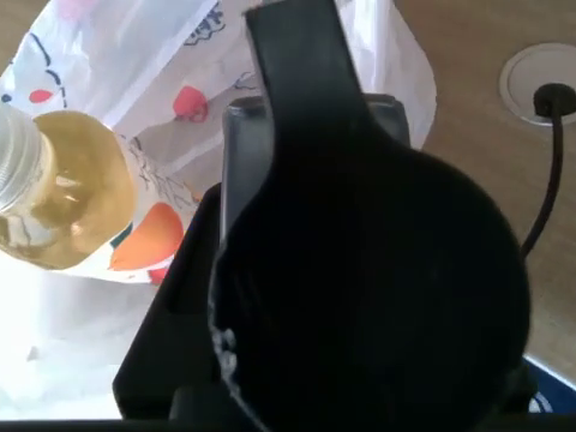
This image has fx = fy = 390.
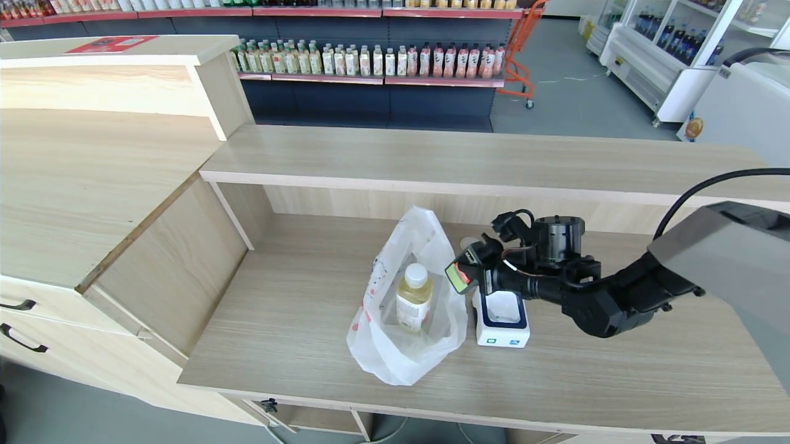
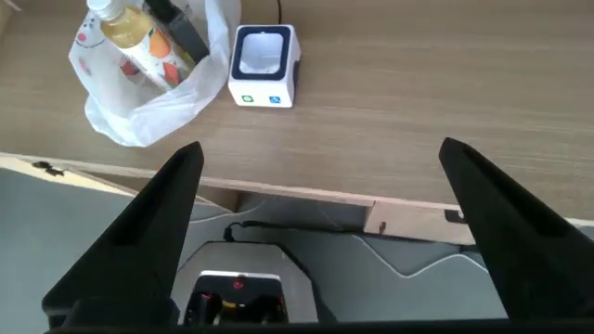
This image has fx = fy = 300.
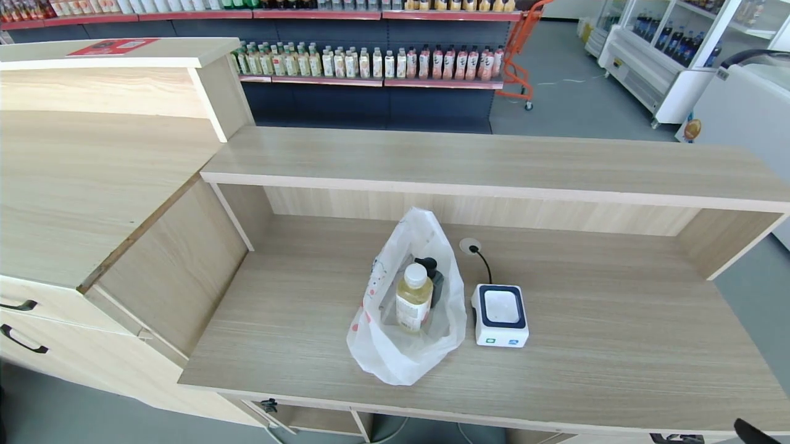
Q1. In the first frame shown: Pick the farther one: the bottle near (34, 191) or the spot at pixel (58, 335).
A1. The spot at pixel (58, 335).

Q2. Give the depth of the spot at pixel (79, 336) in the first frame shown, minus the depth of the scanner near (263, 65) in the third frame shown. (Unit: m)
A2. -0.201 m.

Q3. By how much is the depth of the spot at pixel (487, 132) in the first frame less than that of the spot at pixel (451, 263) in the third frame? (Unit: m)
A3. 0.779 m.

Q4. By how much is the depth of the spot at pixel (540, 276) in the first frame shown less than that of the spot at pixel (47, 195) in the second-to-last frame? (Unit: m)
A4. 1.103 m.

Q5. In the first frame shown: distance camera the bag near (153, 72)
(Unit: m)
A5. ~0.212 m.

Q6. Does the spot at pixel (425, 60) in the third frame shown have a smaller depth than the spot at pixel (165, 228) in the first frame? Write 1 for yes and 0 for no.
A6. 0

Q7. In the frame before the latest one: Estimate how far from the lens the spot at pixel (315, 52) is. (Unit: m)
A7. ~0.497 m.

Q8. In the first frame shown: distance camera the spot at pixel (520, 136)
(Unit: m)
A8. ~0.253 m.

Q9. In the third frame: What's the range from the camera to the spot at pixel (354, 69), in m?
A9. ~0.474 m.

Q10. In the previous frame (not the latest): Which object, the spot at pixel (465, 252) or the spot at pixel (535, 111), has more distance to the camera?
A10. The spot at pixel (465, 252).

